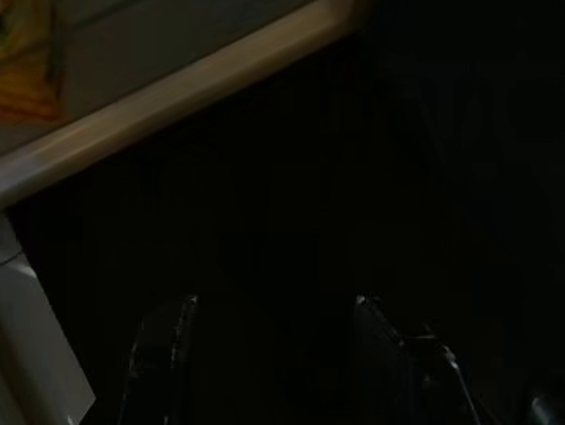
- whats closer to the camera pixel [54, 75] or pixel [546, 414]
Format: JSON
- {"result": "pixel [54, 75]"}
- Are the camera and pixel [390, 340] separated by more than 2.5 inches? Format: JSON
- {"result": true}
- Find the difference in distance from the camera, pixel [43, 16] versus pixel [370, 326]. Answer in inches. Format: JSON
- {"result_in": 9.5}
